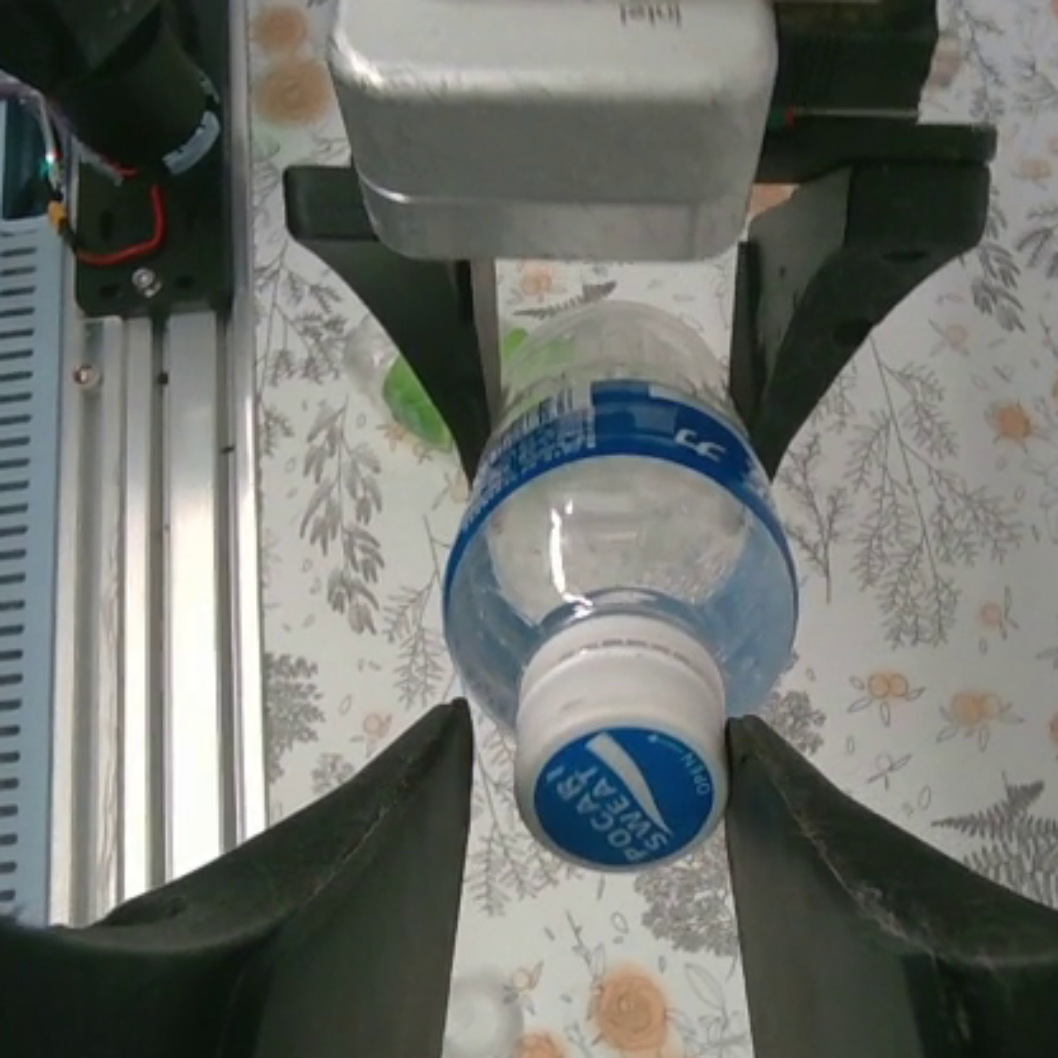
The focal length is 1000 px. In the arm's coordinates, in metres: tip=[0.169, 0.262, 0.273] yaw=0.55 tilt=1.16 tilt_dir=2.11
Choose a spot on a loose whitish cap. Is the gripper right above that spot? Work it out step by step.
Loose whitish cap: at (476, 1018)
Going straight down, the gripper lands at: (595, 734)
Error right in the image ≈ -0.048 m
Error up in the image ≈ -0.067 m
Image right, in the arm's axes = (cos(yaw), sin(yaw)) = (cos(0.55), sin(0.55)) = (0.853, 0.523)
Image up, in the arm's axes = (-sin(yaw), cos(yaw)) = (-0.523, 0.853)
Move = error right · image right + error up · image up = -0.048 · (0.853, 0.523) + (-0.067) · (-0.523, 0.853) = (-0.006, -0.082) m
Goal = tip + move = (0.169, 0.262) + (-0.006, -0.082) = (0.163, 0.180) m
Distance to move = √((-0.006)² + (-0.082)²) = 0.082 m
Lined up (within 0.02 m)? 0.082 ≥ 0.02, so no
